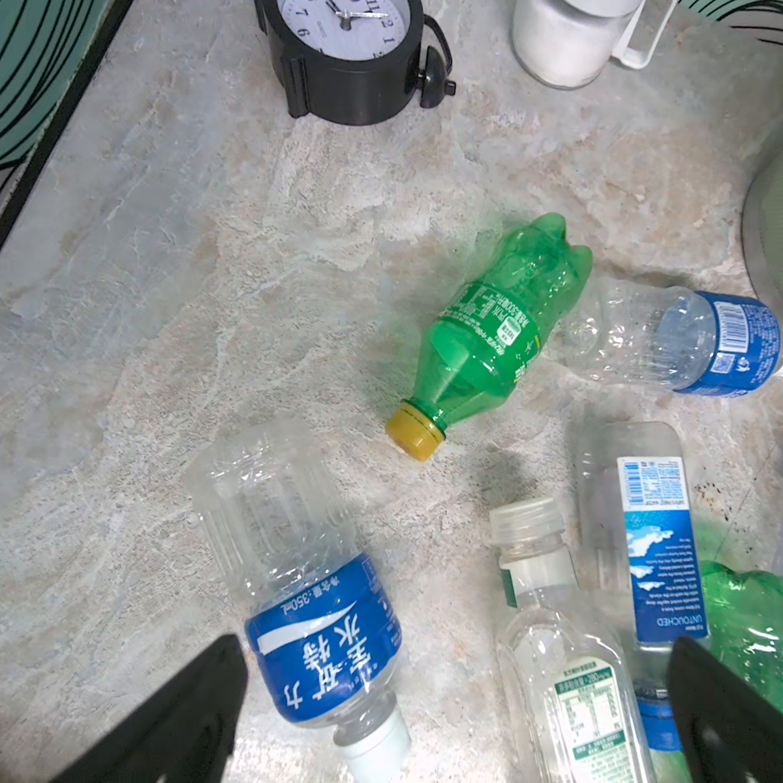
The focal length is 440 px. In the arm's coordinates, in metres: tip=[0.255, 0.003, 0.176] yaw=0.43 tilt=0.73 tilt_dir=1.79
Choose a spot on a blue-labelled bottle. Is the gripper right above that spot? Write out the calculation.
Blue-labelled bottle: pixel (323, 626)
Going straight down, the gripper lands at: (397, 568)
Gap right in the image: about -0.036 m
Gap up in the image: about -0.016 m
Image right, in the arm's axes = (cos(yaw), sin(yaw)) = (cos(0.43), sin(0.43)) = (0.909, 0.417)
Image up, in the arm's axes = (-sin(yaw), cos(yaw)) = (-0.417, 0.909)
Move = gap right * image right + gap up * image up = -0.036 * (0.909, 0.417) + (-0.016) * (-0.417, 0.909) = (-0.026, -0.030) m
New position = tip + move = (0.255, 0.003) + (-0.026, -0.030) = (0.229, -0.027) m
Length of the move = sqrt((-0.026)^2 + (-0.030)^2) = 0.040 m
Lined up (within 0.02 m)? 0.040 >= 0.02, so no
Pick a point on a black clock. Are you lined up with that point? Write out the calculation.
Black clock: pixel (344, 47)
Going straight down, the gripper lands at: (397, 568)
Gap right in the image: about -0.045 m
Gap up in the image: about 0.303 m
Image right, in the arm's axes = (cos(yaw), sin(yaw)) = (cos(0.43), sin(0.43)) = (0.909, 0.417)
Image up, in the arm's axes = (-sin(yaw), cos(yaw)) = (-0.417, 0.909)
Move = gap right * image right + gap up * image up = -0.045 * (0.909, 0.417) + 0.303 * (-0.417, 0.909) = (-0.167, 0.257) m
New position = tip + move = (0.255, 0.003) + (-0.167, 0.257) = (0.088, 0.260) m
Length of the move = sqrt((-0.167)^2 + 0.257^2) = 0.306 m
Lined up (within 0.02 m)? 0.306 >= 0.02, so no
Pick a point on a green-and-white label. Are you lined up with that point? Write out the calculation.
Green-and-white label: pixel (588, 694)
Going straight down, the gripper lands at: (397, 568)
Gap right in the image: about 0.088 m
Gap up in the image: about -0.049 m
Image right, in the arm's axes = (cos(yaw), sin(yaw)) = (cos(0.43), sin(0.43)) = (0.909, 0.417)
Image up, in the arm's axes = (-sin(yaw), cos(yaw)) = (-0.417, 0.909)
Move = gap right * image right + gap up * image up = 0.088 * (0.909, 0.417) + (-0.049) * (-0.417, 0.909) = (0.100, -0.008) m
New position = tip + move = (0.255, 0.003) + (0.100, -0.008) = (0.355, -0.005) m
Length of the move = sqrt(0.100^2 + (-0.008)^2) = 0.100 m
Lined up (within 0.02 m)? 0.100 >= 0.02, so no
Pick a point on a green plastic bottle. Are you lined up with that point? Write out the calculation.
Green plastic bottle: pixel (753, 605)
Going straight down, the gripper lands at: (397, 568)
Gap right in the image: about 0.193 m
Gap up in the image: about -0.017 m
Image right, in the arm's axes = (cos(yaw), sin(yaw)) = (cos(0.43), sin(0.43)) = (0.909, 0.417)
Image up, in the arm's axes = (-sin(yaw), cos(yaw)) = (-0.417, 0.909)
Move = gap right * image right + gap up * image up = 0.193 * (0.909, 0.417) + (-0.017) * (-0.417, 0.909) = (0.183, 0.065) m
New position = tip + move = (0.255, 0.003) + (0.183, 0.065) = (0.438, 0.068) m
Length of the move = sqrt(0.183^2 + 0.065^2) = 0.194 m
Lined up (within 0.02 m)? 0.194 >= 0.02, so no
